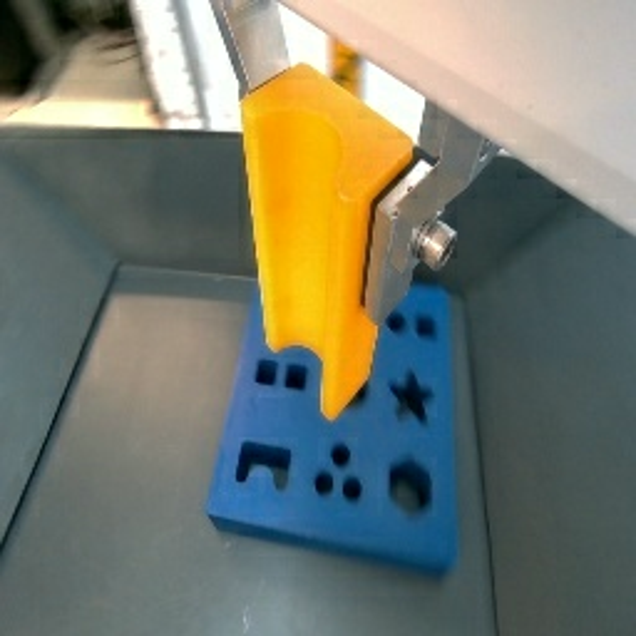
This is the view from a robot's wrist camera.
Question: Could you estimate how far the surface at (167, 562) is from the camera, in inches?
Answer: 15.2 in.

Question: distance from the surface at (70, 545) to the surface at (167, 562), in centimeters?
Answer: 10.5 cm.

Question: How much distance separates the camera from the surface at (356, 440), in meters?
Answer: 0.384 m.

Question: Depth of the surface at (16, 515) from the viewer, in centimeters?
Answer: 41.1 cm.

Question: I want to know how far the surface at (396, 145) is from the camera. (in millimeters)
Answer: 111 mm.

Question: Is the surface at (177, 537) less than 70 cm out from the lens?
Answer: Yes.

